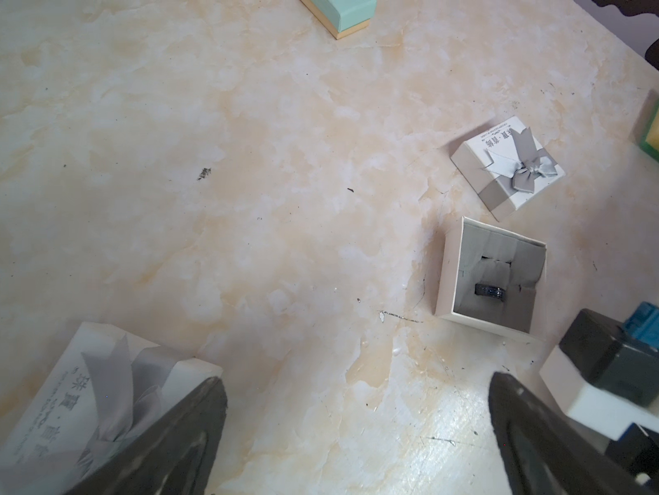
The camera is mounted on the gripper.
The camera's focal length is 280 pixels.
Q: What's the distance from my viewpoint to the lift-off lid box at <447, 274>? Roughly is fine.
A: 21 cm
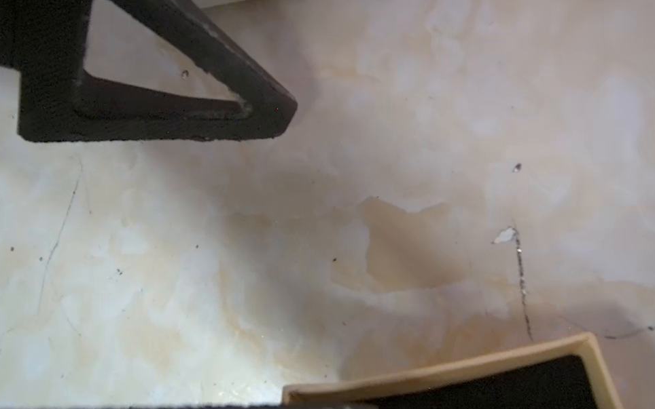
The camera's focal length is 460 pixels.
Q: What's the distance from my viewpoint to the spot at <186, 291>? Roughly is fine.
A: 18 cm
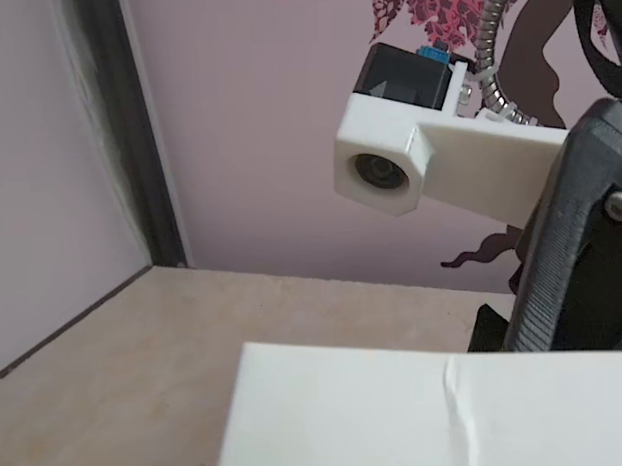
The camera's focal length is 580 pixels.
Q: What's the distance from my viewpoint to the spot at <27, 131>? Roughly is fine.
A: 70 cm
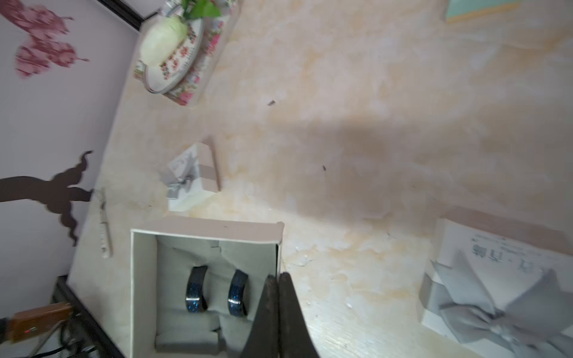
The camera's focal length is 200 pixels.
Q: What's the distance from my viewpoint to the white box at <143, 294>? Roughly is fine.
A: 10 cm
